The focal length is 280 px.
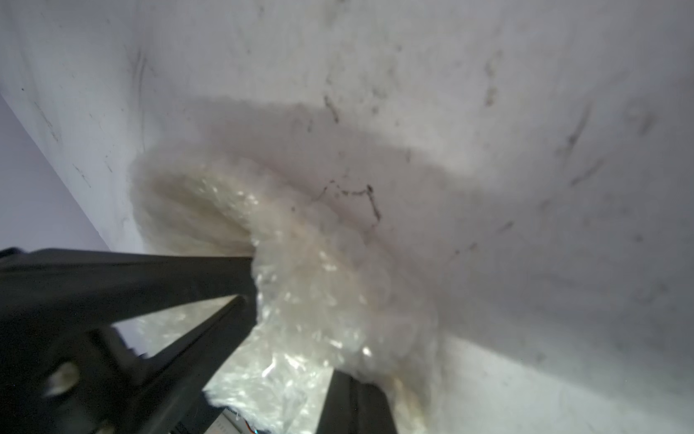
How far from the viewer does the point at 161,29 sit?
0.101 metres

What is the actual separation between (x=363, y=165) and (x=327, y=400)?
0.193 feet

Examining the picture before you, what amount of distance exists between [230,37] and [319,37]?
3.4 cm

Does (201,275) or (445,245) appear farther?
(201,275)

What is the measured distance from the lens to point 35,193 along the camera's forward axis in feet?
1.473

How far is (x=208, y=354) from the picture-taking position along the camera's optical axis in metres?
0.104

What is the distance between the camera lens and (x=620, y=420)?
7.0 centimetres

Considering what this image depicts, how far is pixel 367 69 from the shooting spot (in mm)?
64

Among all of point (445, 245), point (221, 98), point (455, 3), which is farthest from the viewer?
point (221, 98)

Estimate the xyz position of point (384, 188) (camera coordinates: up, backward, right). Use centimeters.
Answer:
(0.7, -7.8, 1.1)

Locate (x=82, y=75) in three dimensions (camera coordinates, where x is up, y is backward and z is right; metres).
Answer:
(0.079, -0.167, -0.157)

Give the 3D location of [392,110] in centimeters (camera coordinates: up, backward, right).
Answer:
(2.4, -6.6, 1.1)

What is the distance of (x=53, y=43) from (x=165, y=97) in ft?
0.394

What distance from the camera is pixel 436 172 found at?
67 millimetres

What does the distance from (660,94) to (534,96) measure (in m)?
0.016

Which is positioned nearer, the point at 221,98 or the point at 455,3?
the point at 455,3

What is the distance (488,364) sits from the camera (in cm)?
8.6

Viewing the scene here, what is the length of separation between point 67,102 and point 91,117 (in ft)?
0.126

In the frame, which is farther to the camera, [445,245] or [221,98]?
[221,98]

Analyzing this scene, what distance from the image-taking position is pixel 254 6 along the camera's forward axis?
7.4 centimetres

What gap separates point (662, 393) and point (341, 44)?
0.104 meters

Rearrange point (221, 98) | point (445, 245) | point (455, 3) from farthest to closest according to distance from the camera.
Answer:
point (221, 98)
point (445, 245)
point (455, 3)

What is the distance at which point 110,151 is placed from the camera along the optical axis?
0.209m
